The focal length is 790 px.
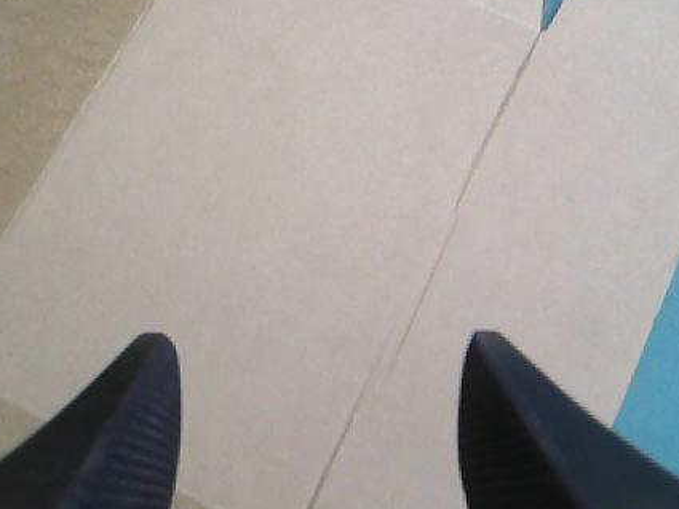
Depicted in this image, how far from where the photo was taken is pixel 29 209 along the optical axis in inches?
14.90

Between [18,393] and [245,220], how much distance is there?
0.421 ft

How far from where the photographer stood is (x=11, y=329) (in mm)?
366

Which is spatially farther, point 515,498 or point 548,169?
point 548,169

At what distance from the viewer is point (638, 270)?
0.376m

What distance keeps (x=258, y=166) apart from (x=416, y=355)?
11.7cm

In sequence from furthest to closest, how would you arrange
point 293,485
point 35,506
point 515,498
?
1. point 293,485
2. point 515,498
3. point 35,506

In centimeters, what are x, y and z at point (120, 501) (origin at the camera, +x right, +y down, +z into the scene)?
(-2.5, 2.8, 9.3)

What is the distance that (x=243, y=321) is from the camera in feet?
1.208

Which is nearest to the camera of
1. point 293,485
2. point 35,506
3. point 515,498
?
point 35,506

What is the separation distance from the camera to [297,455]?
0.356m

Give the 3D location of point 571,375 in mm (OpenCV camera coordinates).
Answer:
(103, 53, 366)

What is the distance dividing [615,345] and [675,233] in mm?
61

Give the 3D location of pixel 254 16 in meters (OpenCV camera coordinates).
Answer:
(-0.044, -0.124, 0.402)

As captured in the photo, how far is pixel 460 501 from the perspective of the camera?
354 mm

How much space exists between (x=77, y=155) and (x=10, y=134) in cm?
3.7

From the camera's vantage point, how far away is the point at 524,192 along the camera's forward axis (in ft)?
1.260

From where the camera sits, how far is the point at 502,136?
39.0 centimetres

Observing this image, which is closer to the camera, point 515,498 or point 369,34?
point 515,498

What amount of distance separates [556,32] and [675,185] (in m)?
0.096

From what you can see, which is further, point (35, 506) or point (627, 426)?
point (627, 426)

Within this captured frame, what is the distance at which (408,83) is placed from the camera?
1.297ft

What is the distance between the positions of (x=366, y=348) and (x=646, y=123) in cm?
17.6
